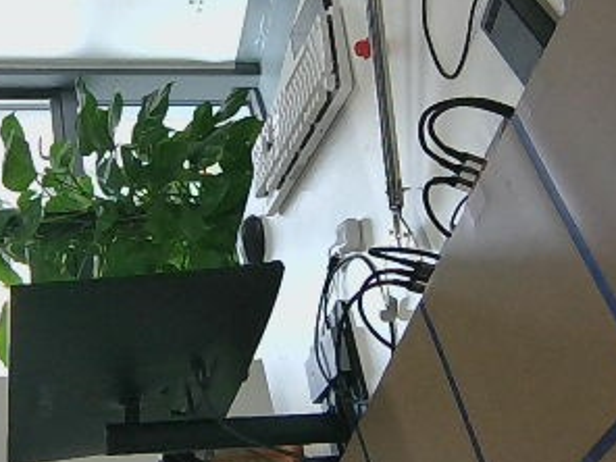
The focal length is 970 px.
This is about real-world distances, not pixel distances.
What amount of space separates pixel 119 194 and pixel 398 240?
2196 millimetres

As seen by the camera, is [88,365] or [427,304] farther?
[88,365]

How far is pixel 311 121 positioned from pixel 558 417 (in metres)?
0.73

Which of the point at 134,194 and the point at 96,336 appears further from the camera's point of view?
the point at 134,194

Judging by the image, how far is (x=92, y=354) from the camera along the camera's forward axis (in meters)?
1.18

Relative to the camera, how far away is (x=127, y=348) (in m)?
1.19

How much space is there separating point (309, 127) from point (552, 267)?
0.71 m

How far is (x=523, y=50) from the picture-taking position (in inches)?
32.08

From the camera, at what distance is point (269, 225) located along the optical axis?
1.69 m

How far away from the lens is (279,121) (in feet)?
4.93

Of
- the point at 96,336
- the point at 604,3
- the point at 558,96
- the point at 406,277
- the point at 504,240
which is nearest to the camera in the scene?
the point at 604,3

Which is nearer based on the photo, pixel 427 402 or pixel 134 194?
pixel 427 402

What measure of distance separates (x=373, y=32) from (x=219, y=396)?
22.21 inches

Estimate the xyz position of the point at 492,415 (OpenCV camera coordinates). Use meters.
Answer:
(0.149, 0.149, 0.811)

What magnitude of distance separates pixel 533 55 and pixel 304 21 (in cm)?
67.5

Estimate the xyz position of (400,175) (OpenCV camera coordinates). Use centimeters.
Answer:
(10.7, -6.4, 113.2)

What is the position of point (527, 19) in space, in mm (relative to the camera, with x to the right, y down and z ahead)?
(184, -178, 818)

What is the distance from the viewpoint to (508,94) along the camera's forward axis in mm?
899

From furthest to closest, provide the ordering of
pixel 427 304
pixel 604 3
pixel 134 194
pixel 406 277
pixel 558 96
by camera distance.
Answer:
pixel 134 194 → pixel 406 277 → pixel 427 304 → pixel 558 96 → pixel 604 3

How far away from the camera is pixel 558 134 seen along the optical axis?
69.9 centimetres

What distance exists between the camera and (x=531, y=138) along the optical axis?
2.403 feet

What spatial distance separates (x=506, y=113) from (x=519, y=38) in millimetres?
66

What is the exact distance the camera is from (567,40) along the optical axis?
2.232 feet
